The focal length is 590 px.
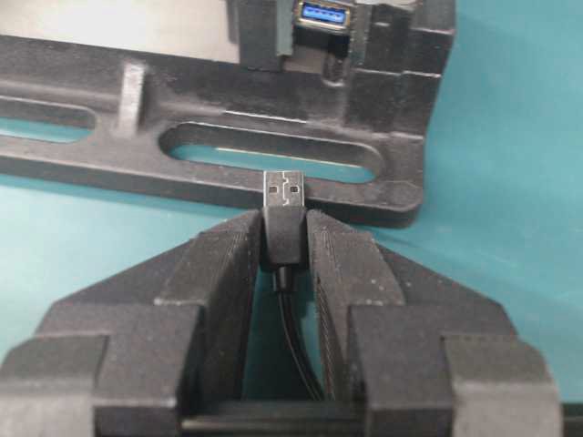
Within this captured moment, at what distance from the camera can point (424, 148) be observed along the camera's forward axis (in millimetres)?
202

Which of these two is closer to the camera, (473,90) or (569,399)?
(569,399)

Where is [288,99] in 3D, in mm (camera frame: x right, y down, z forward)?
(0, -43, 201)

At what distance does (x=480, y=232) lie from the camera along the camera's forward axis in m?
0.192

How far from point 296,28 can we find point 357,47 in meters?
0.020

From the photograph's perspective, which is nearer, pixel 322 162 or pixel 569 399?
pixel 569 399

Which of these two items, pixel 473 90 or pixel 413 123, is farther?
pixel 473 90

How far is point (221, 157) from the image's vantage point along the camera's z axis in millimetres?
209

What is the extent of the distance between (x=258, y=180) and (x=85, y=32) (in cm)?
7.8

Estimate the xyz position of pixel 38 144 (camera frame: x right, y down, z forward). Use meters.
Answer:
(-0.081, -0.027, 0.193)

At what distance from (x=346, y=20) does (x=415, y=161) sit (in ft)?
0.171

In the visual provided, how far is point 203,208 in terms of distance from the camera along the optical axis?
19.4cm

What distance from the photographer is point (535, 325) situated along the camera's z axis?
169mm

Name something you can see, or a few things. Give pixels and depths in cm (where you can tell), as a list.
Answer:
- fixed female connector [325, 14]: 17.4 cm
- USB cable [283, 208]

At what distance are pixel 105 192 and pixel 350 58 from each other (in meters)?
0.090

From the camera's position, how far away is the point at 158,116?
8.01 inches

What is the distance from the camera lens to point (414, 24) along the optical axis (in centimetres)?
17.5

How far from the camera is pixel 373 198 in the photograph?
0.186 meters
